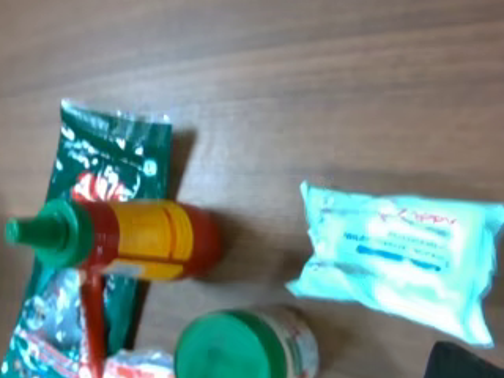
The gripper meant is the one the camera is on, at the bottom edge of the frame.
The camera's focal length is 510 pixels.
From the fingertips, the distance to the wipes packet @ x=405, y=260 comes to 24.9 centimeters.
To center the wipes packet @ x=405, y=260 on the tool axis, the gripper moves 13.4 centimeters right and 9.9 centimeters down.
